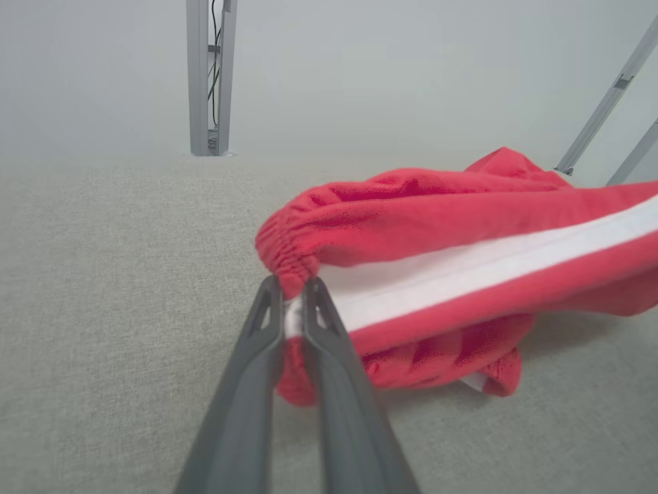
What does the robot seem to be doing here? Handling a piece of clothing
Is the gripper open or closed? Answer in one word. Closed
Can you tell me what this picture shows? A dark two-fingered gripper pinches the gathered edge of a red and white fabric item above a grey surface, with metal posts and a pale wall behind.
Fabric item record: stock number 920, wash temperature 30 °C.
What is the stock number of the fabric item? Stock number 920
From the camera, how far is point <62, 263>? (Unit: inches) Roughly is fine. 7 inches.
